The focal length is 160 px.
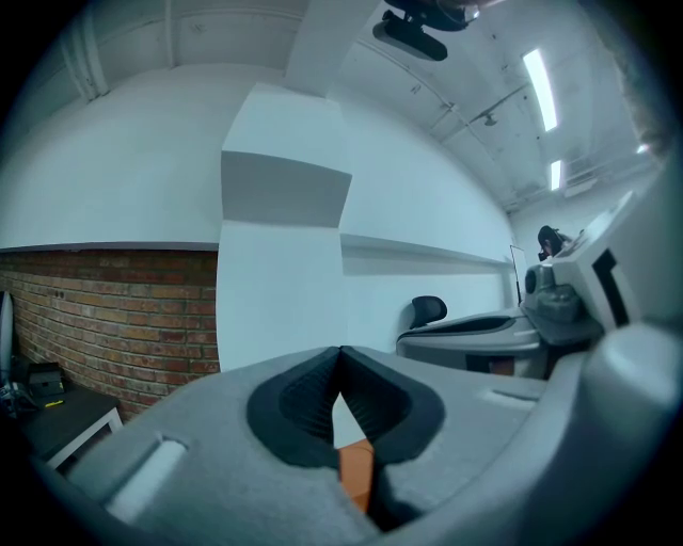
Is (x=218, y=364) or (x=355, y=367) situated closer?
(x=355, y=367)

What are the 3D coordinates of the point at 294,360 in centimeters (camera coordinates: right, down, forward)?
(-2.7, 5.4, 8.4)

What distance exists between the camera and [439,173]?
126.0 cm

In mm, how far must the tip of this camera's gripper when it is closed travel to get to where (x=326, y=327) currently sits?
437

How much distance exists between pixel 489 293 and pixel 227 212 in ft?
8.511

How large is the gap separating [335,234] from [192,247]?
1.835 ft

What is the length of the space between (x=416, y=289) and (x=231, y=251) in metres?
1.041

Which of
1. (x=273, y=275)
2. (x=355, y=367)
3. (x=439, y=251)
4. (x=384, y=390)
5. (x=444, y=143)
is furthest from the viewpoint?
(x=444, y=143)

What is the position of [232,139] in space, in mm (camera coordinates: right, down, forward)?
(-315, -381, 338)

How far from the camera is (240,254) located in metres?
0.453

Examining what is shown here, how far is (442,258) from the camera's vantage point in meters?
1.216

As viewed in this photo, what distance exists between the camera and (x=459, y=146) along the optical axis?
1648mm

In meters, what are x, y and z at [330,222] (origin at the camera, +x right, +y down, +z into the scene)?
(-0.037, -0.178, 0.591)

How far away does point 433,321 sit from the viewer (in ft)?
3.016

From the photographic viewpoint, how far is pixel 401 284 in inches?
37.81

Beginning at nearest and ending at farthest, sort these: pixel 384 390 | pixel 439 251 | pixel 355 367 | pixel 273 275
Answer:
1. pixel 384 390
2. pixel 355 367
3. pixel 273 275
4. pixel 439 251

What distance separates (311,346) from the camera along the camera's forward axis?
19.08 inches

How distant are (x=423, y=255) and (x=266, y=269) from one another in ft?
3.447

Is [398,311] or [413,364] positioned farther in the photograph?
[398,311]

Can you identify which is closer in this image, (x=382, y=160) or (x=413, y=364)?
(x=413, y=364)

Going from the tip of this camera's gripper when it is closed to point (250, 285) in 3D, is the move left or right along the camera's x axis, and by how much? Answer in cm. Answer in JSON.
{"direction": "left", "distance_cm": 28.0}

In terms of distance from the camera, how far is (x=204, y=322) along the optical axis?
0.515 meters

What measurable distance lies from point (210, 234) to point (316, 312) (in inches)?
18.18

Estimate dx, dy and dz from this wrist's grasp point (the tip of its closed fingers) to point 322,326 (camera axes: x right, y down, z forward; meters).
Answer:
(-0.065, 0.139, 0.405)

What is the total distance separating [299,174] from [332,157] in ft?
0.445

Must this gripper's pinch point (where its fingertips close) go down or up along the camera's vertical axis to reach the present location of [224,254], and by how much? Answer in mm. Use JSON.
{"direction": "up", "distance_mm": 100}

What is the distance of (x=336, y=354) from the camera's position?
0.323ft
